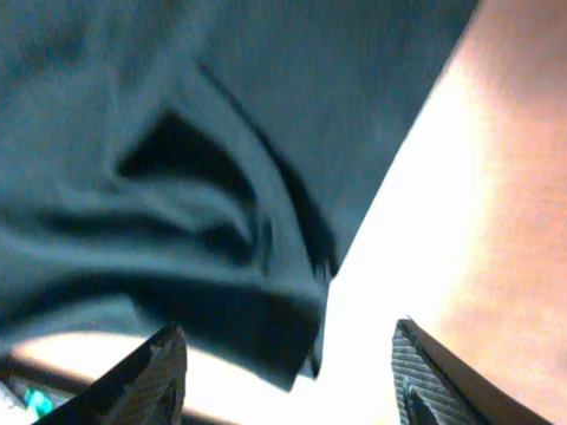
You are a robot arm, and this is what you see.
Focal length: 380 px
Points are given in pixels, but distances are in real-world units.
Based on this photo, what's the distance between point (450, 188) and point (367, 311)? 8.5 cm
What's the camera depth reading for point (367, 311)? 20.1 cm
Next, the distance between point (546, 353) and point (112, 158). 22.9 cm
